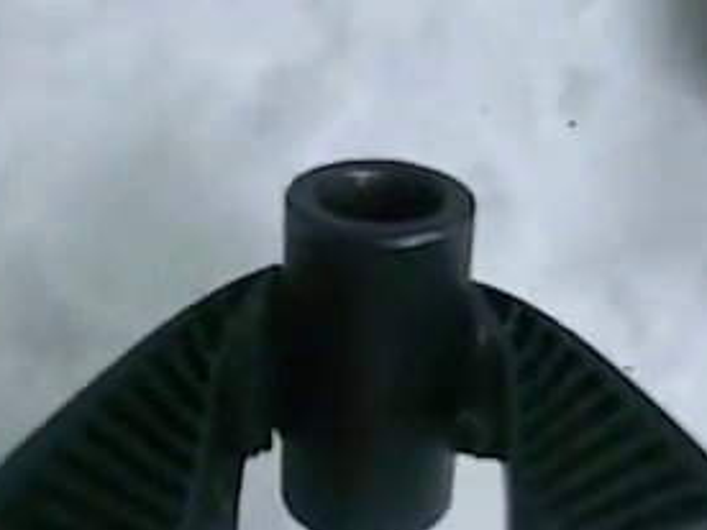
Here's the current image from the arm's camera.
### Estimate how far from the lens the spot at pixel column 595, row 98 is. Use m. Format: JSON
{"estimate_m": 0.178}

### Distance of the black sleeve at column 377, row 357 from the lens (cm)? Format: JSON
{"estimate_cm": 11.6}

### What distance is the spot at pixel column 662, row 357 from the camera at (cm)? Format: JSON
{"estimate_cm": 16.7}

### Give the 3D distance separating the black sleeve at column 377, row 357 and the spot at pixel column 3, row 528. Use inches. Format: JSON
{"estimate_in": 1.5}

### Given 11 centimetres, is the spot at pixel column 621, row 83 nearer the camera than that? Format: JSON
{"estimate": false}

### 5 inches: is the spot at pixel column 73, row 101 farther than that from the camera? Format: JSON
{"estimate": true}

